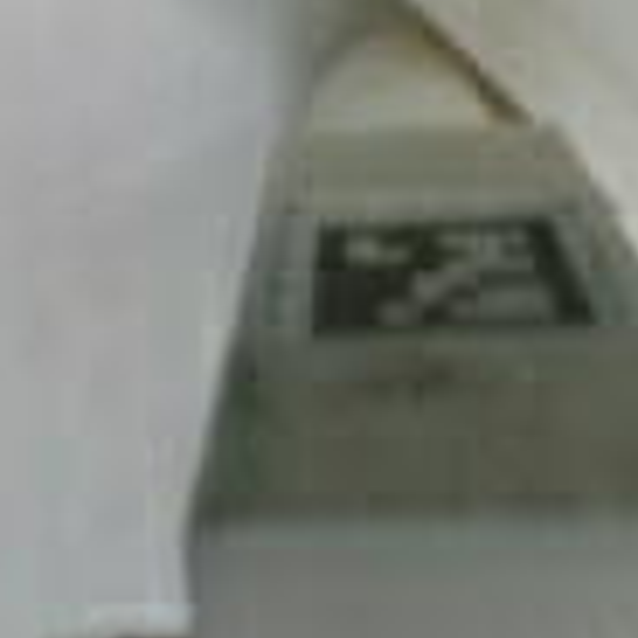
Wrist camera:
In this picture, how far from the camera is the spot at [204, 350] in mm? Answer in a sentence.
The depth is 162 mm.

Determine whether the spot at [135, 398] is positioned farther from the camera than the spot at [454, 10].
yes

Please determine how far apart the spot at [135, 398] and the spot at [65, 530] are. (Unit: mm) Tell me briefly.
15 mm

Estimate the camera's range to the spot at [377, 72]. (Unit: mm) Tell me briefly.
Roughly 144 mm.

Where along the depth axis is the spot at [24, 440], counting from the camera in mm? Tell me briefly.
Estimated at 164 mm.

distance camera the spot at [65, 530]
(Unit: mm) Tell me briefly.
Roughly 166 mm from the viewpoint.

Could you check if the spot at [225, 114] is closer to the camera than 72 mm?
no

